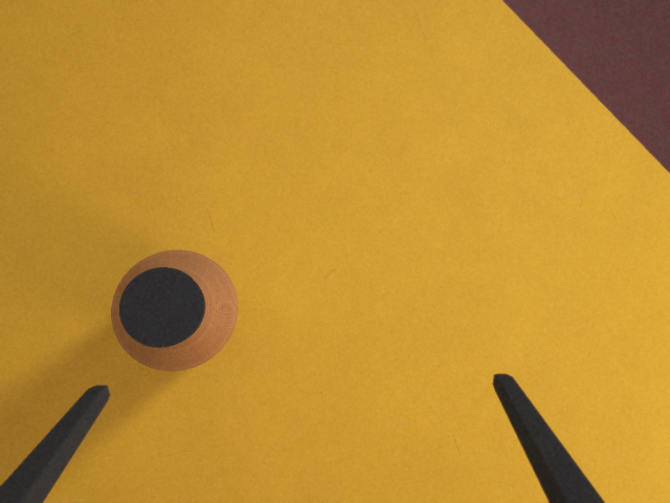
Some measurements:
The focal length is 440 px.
**Question:** Quick one: depth of pixel 334,401? Report lengths in mm. Number only.
**Answer:** 332

**Question:** Quick one: depth of pixel 375,310? Report lengths in mm. Number only.
**Answer:** 350

**Question:** Quick one: depth of the bottle at 174,310? Report lengths in mm. Number only.
**Answer:** 167

**Question:** Quick one: depth of pixel 342,49? Report lengths in mm. Number only.
**Answer:** 377

**Question:** Quick one: depth of pixel 29,137? Report lengths in mm. Number only.
**Answer:** 310

**Question:** Quick one: depth of pixel 379,91? Report lengths in mm. Number only.
**Answer:** 379

**Question:** Identify the one closer to the camera: pixel 0,422 or pixel 490,204.
**Answer:** pixel 0,422

**Question:** Estimate the distance that separates pixel 379,91 and the bottle at 174,310. Report lengths in mm. Number only.
**Answer:** 283

